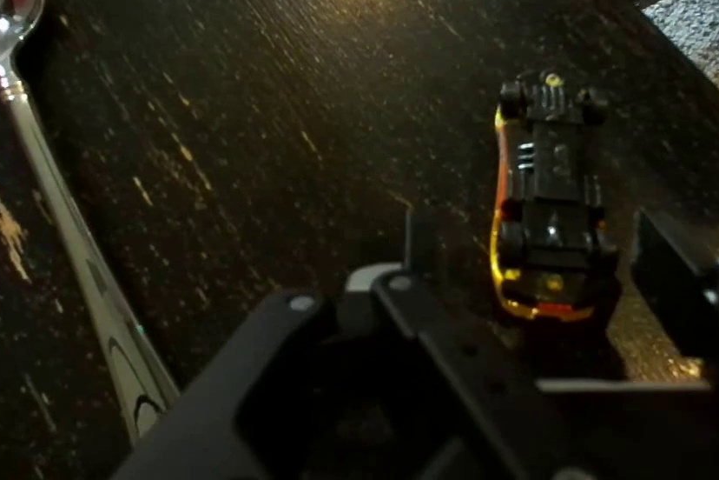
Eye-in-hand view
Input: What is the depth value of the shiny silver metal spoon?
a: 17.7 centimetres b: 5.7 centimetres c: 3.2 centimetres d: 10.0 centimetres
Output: a
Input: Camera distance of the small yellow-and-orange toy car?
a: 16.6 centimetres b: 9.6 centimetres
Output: a
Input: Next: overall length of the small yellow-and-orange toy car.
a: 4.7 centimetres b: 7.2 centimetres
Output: b
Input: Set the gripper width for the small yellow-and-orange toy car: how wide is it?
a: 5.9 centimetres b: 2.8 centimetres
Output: b
